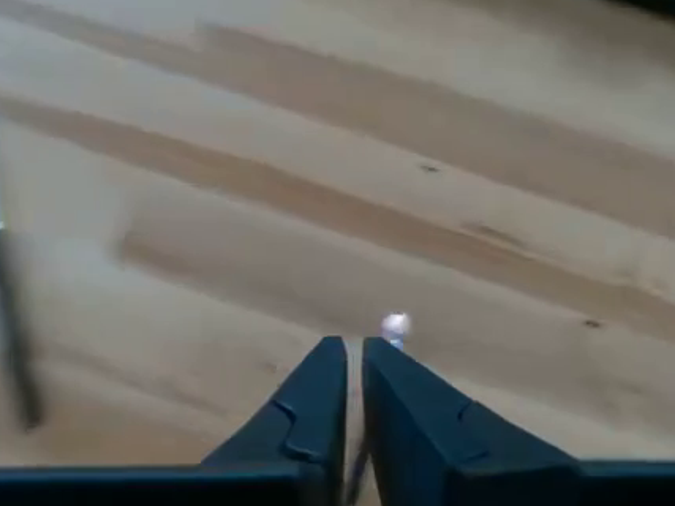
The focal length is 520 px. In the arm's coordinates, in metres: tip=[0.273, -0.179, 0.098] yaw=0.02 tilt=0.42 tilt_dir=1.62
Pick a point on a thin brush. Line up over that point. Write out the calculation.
Thin brush: pixel (392, 326)
Going straight down, the gripper lands at: (339, 327)
Error right in the picture ≈ 0.023 m
Error up in the picture ≈ 0.001 m
Picture right, in the arm's axes = (cos(yaw), sin(yaw)) = (cos(0.02), sin(0.02)) = (1.000, 0.020)
Picture up, in the arm's axes = (-sin(yaw), cos(yaw)) = (-0.020, 1.000)
Move = error right * picture right + error up * picture up = 0.023 * (1.000, 0.020) + 0.001 * (-0.020, 1.000) = (0.023, 0.001) m
Target = tip + move = (0.273, -0.179) + (0.023, 0.001) = (0.296, -0.178) m
Distance to move = sqrt(0.023^2 + 0.001^2) = 0.023 m
Lined up to begin with (within 0.02 m)? 0.023 >= 0.02, so no
